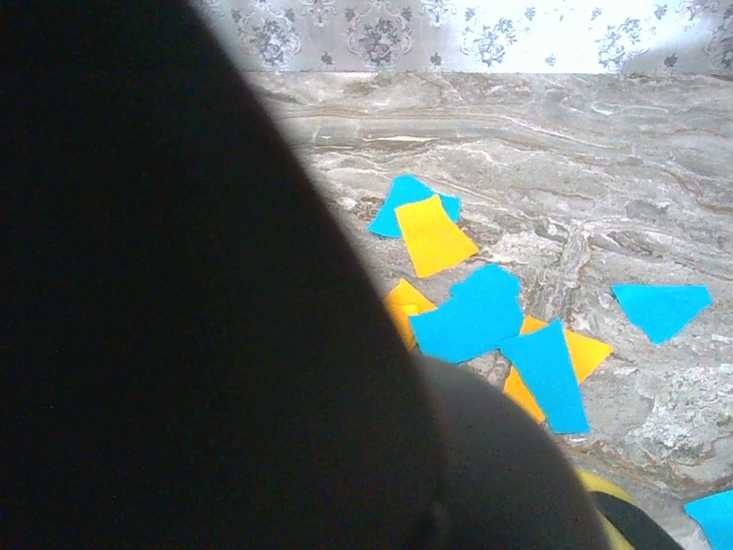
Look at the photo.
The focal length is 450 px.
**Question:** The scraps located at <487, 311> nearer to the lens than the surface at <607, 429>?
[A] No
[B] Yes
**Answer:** A

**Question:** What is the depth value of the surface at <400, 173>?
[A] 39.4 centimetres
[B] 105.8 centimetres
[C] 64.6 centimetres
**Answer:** A

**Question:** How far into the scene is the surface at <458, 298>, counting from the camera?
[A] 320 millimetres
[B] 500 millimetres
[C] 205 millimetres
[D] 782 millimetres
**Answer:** A

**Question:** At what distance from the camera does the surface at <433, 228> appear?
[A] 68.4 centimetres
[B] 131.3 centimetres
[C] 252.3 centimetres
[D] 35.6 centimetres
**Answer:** D

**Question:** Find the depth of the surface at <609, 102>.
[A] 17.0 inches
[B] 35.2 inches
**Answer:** A

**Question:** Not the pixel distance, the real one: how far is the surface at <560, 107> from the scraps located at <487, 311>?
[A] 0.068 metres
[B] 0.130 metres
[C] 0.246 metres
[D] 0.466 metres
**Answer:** C

